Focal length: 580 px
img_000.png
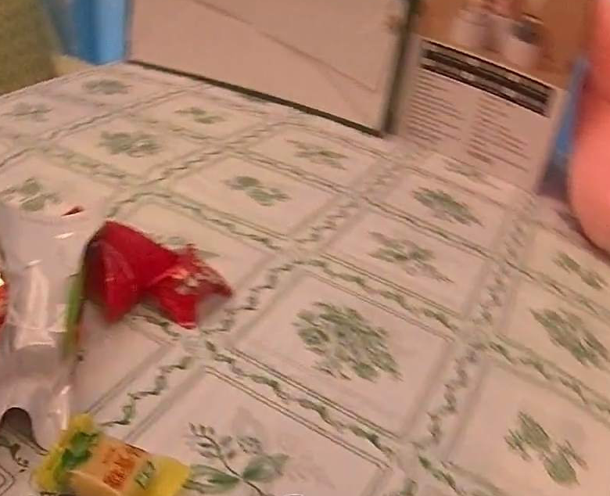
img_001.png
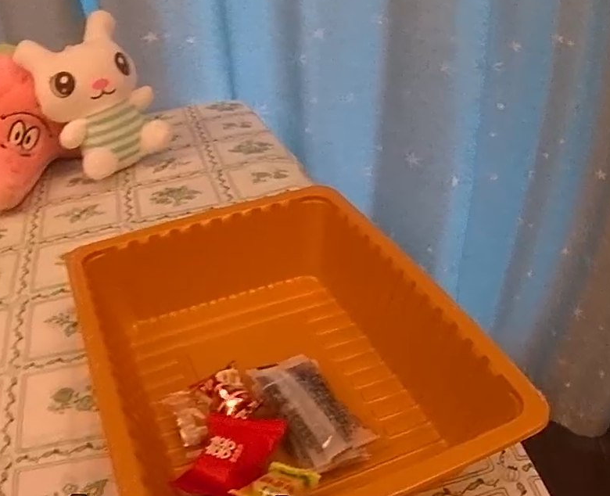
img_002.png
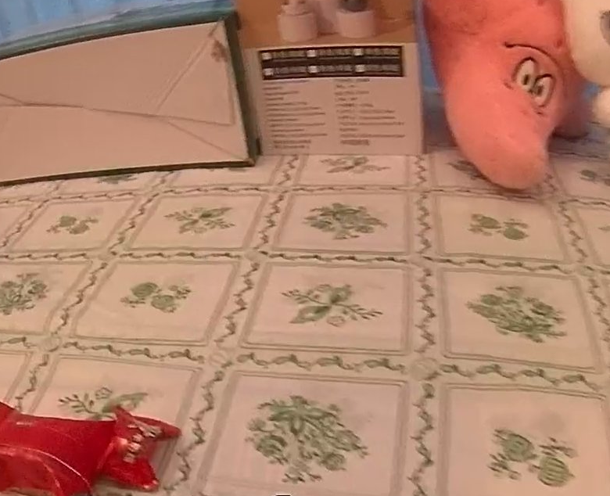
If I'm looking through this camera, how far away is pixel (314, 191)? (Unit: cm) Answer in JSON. {"value_cm": 43.0}
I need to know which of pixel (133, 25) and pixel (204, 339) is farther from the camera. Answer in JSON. {"value": "pixel (133, 25)"}
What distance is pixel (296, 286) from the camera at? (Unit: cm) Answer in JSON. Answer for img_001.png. {"value_cm": 47.2}
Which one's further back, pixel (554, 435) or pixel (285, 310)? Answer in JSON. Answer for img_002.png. {"value": "pixel (285, 310)"}
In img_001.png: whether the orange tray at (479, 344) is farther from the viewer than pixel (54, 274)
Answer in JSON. {"value": false}
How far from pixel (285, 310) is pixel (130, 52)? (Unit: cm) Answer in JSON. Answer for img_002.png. {"value_cm": 25.2}
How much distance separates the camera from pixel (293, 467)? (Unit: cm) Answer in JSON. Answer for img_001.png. {"value_cm": 30.9}
